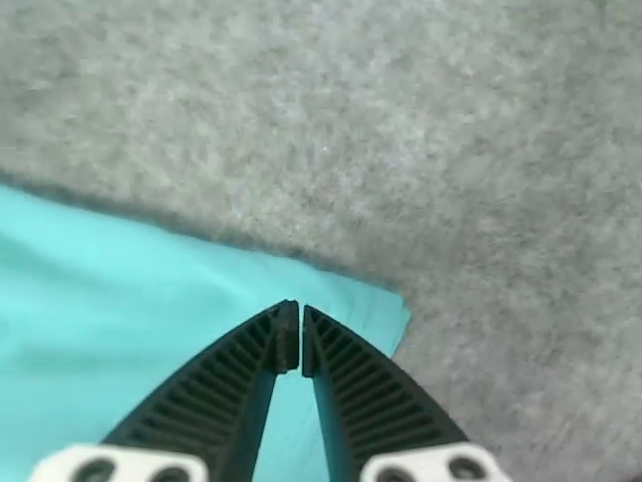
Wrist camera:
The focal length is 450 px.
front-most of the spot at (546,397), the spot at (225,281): The spot at (225,281).
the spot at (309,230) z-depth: 158 mm.
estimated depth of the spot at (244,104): 146 mm.
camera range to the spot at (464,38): 149 mm.
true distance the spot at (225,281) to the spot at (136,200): 40 mm.
